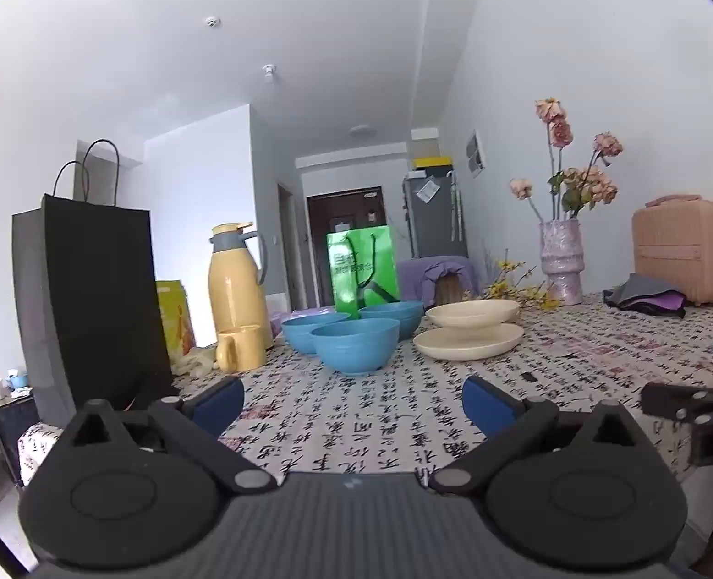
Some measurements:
I'd like the distance from the camera to the point at 282,178. I need it in m.
Answer:
4.17 metres.
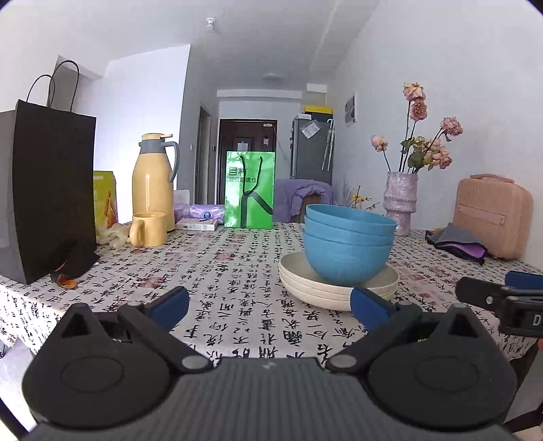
I'd like the distance from the camera to the point at 159,334. I need it in m.
Answer:
0.07 metres.
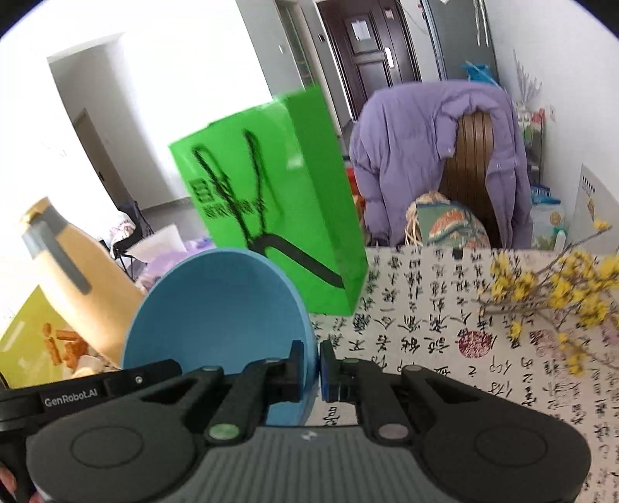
I'd like the distance from the camera to the point at 87,306. I need it in m.
Answer:
0.34 metres.
